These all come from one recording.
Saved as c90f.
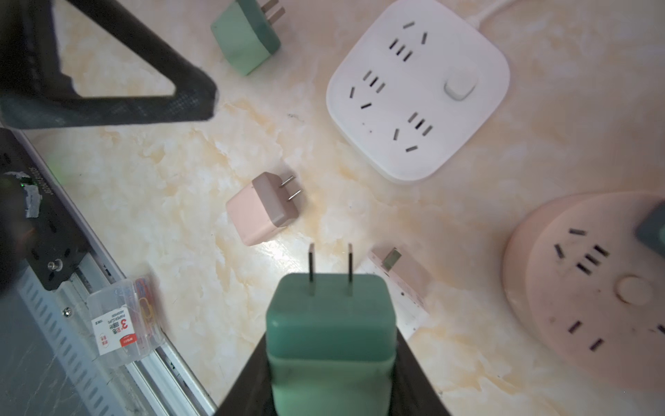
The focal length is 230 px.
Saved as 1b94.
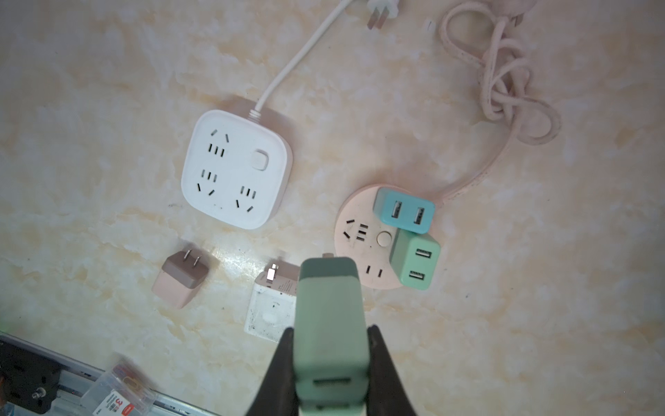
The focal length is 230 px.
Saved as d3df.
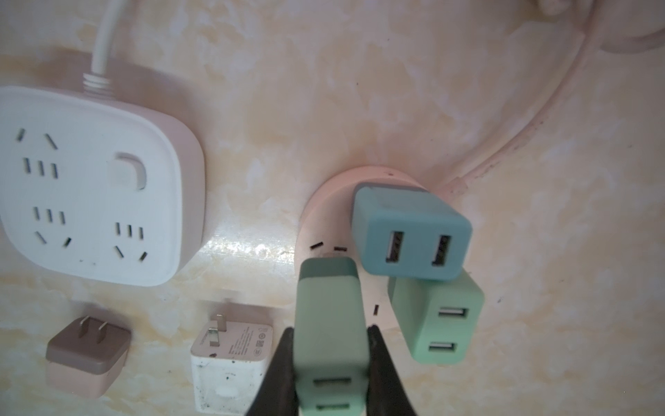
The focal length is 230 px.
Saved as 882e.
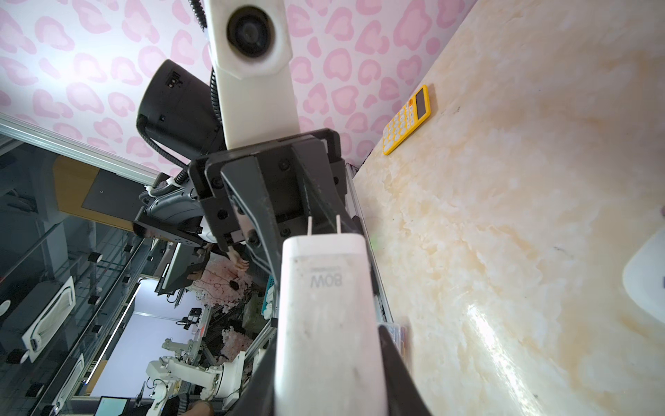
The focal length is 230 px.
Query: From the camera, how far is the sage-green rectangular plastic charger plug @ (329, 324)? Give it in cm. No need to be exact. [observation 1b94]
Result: The range from the camera to the sage-green rectangular plastic charger plug @ (329, 324) is 8 cm.
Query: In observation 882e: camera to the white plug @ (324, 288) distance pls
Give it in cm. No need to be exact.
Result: From the look of it, the white plug @ (324, 288) is 7 cm from the camera.
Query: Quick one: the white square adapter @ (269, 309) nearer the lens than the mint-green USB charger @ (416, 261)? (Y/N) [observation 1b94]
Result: N
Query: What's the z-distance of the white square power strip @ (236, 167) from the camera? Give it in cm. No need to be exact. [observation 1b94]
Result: From the look of it, the white square power strip @ (236, 167) is 23 cm from the camera.
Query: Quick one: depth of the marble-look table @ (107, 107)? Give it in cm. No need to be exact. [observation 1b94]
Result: Looking through the camera, the marble-look table @ (107, 107) is about 26 cm away.
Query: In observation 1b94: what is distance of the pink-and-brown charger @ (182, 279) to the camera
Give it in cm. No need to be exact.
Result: Relative to the camera, the pink-and-brown charger @ (182, 279) sits at a depth of 25 cm.
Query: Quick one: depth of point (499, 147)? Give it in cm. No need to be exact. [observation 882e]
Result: The distance from the camera to point (499, 147) is 32 cm.
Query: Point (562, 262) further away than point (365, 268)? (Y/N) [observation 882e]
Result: Y
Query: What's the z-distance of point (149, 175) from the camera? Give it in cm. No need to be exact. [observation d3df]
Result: The depth of point (149, 175) is 12 cm.
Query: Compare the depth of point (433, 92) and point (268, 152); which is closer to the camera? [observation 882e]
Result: Comparing point (433, 92) and point (268, 152), the smaller distance from the camera belongs to point (268, 152).
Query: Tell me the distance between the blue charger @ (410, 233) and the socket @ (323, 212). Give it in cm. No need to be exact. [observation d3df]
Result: As the crow flies, the blue charger @ (410, 233) to the socket @ (323, 212) is 6 cm.
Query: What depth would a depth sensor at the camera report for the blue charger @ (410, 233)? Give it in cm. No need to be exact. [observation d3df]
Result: The distance between the camera and the blue charger @ (410, 233) comes out to 8 cm.
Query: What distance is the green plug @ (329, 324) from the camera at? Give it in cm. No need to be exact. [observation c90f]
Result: In camera coordinates, the green plug @ (329, 324) has a depth of 7 cm.
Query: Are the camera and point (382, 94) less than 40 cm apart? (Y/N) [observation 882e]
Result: N
